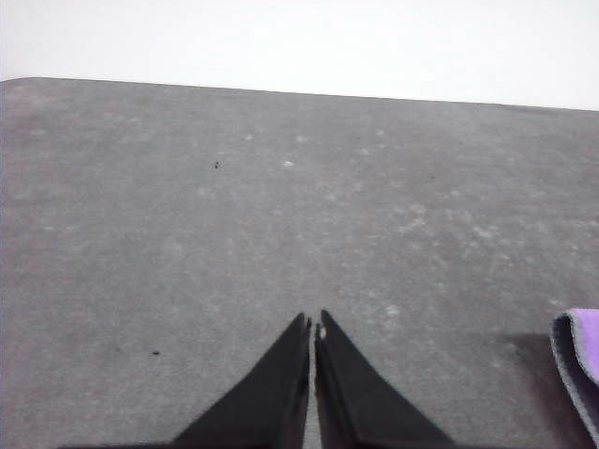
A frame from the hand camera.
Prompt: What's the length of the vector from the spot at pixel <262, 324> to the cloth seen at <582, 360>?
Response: 182 mm

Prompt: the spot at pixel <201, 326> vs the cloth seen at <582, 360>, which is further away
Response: My answer is the spot at pixel <201, 326>.

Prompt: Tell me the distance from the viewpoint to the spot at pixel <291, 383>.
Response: It's roughly 87 mm from the lens.

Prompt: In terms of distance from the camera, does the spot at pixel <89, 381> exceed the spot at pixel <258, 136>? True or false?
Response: false

